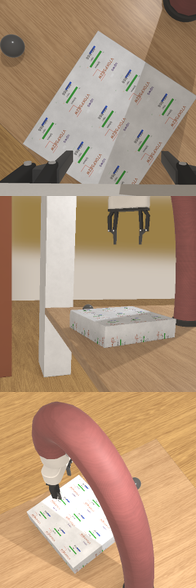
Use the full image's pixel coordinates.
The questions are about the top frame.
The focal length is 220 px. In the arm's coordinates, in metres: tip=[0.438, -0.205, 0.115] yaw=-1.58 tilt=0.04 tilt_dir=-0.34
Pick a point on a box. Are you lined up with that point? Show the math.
Box: at (110, 116)
Going straight down, the gripper lands at: (115, 125)
Gap right in the image ≈ -0.008 m
Gap up in the image ≈ 0.016 m
Image right, in the arm's axes = (cos(yaw), sin(yaw)) = (cos(-1.58), sin(-1.58)) = (-0.009, -1.000)
Image up, in the arm's axes = (-sin(yaw), cos(yaw)) = (1.000, -0.009)
Move = gap right · image right + gap up · image up = -0.008 · (-0.009, -1.000) + 0.016 · (1.000, -0.009) = (0.016, 0.008) m
New position = tip + move = (0.438, -0.205) + (0.016, 0.008) = (0.454, -0.197) m
Distance to move = √(0.016² + 0.008²) = 0.018 m
Lined up (within 0.02 m)? 0.018 < 0.02, so yes
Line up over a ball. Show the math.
Ball: at (12, 45)
Going straight down, the gripper lands at: (115, 125)
Gap right in the image ≈ -0.184 m
Gap up in the image ≈ 0.140 m
Image right, in the arm's axes = (cos(yaw), sin(yaw)) = (cos(-1.58), sin(-1.58)) = (-0.009, -1.000)
Image up, in the arm's axes = (-sin(yaw), cos(yaw)) = (1.000, -0.009)
Move = gap right · image right + gap up · image up = -0.184 · (-0.009, -1.000) + 0.140 · (1.000, -0.009) = (0.142, 0.183) m
New position = tip + move = (0.438, -0.205) + (0.142, 0.183) = (0.580, -0.022) m
Distance to move = √(0.142² + 0.183²) = 0.232 m
Lined up already (within 0.02 m)? 0.232 ≥ 0.02, so no
